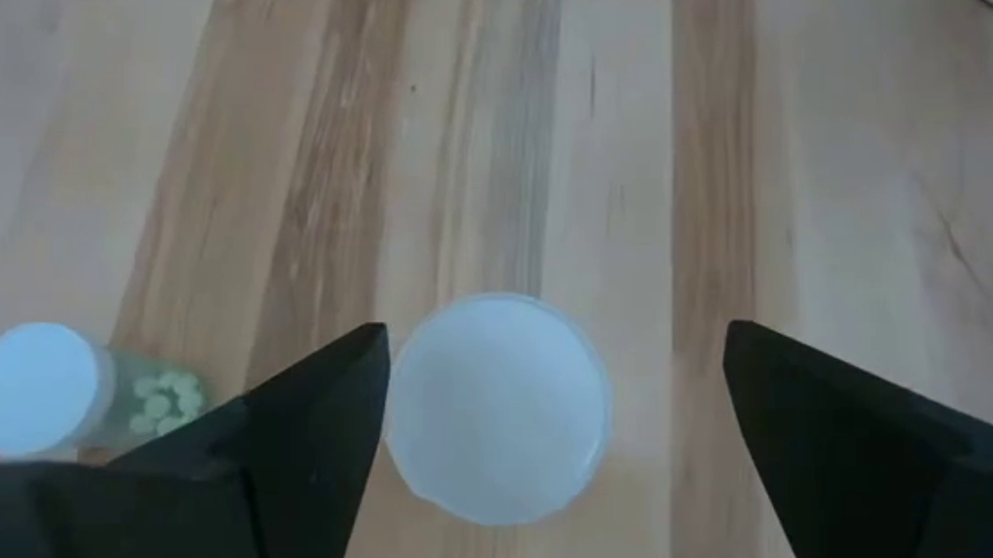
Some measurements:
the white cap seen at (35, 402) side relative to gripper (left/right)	Left
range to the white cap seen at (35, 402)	11.4 cm
